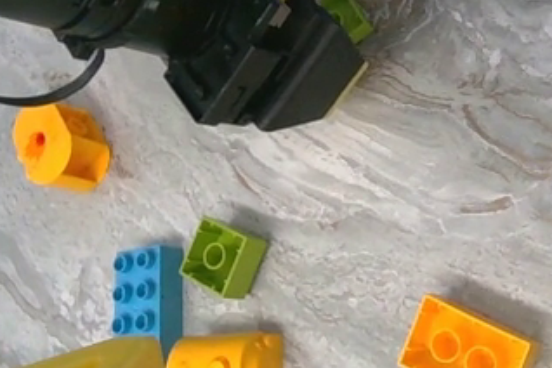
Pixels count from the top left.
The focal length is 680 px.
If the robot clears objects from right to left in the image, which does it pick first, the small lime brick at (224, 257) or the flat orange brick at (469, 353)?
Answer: The flat orange brick
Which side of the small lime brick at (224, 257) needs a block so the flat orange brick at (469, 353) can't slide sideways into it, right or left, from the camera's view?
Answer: Right
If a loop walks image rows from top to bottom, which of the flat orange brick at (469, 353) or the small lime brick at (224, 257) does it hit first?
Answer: The small lime brick
